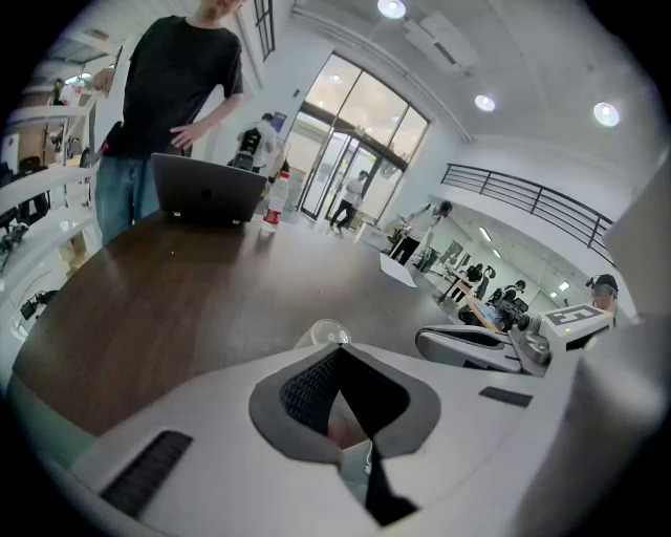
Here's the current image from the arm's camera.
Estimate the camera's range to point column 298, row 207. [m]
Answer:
4.26 meters.
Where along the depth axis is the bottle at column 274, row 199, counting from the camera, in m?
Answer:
0.52 meters.
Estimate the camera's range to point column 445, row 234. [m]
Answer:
5.05 meters.
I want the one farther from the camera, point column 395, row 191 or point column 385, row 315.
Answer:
Point column 395, row 191.
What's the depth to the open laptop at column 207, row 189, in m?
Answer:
0.33 meters.
